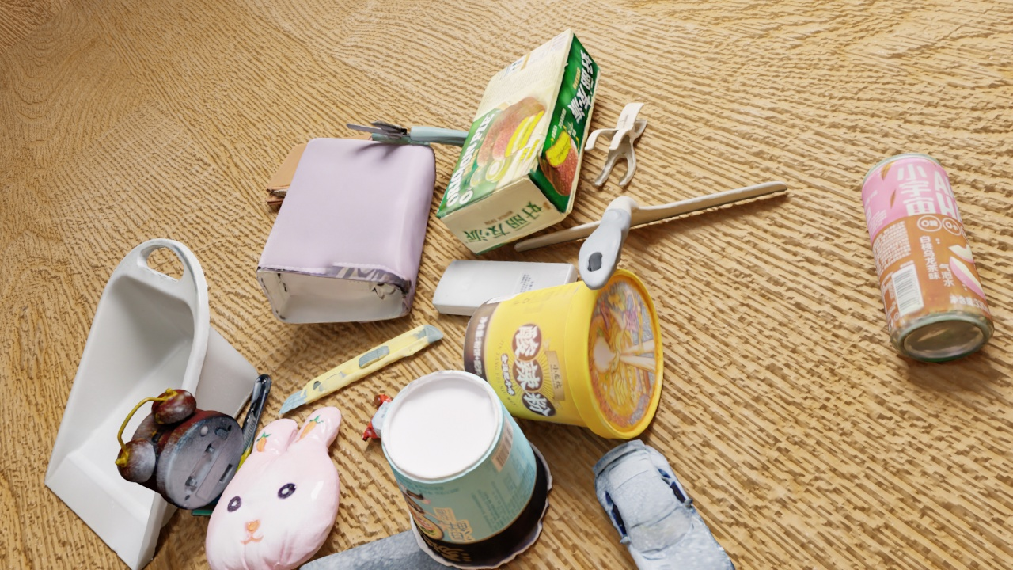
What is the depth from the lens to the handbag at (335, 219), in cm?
74.7
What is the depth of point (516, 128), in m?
0.692
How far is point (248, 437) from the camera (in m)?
0.665
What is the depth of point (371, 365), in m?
0.675
